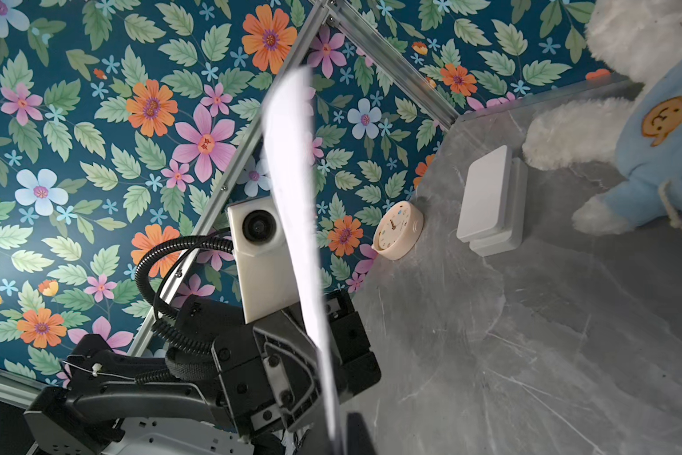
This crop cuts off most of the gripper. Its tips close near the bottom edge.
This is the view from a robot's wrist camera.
(1) Determine whether the teddy bear is within 80 centimetres of the end-effector fingertips.
Solution: Yes
